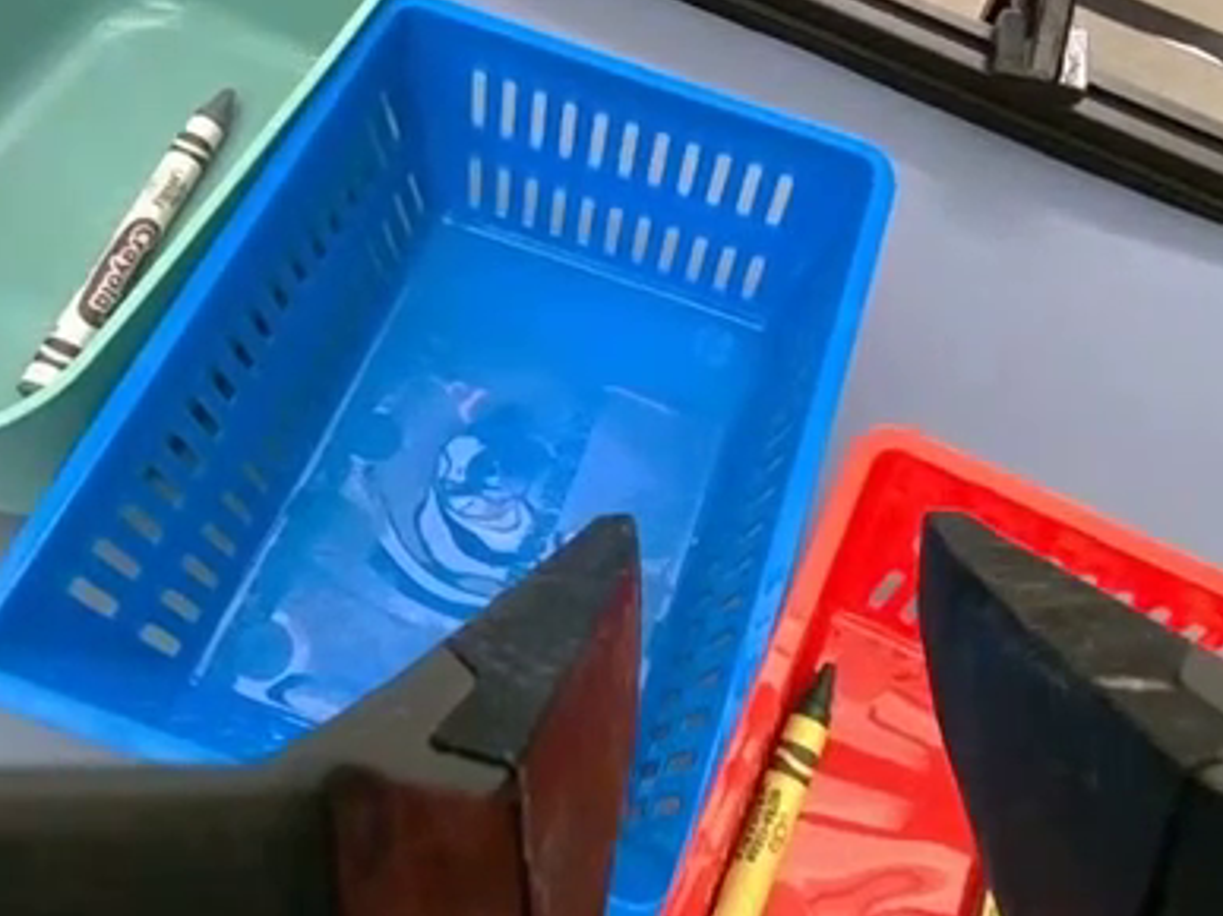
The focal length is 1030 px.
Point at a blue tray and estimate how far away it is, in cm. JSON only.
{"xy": [444, 431], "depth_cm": 22.9}
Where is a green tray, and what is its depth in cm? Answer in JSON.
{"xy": [64, 210], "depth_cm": 24.0}
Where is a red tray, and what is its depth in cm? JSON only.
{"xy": [883, 803], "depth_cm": 20.4}
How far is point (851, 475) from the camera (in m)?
0.175
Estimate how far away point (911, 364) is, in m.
0.257
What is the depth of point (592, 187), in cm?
23.5
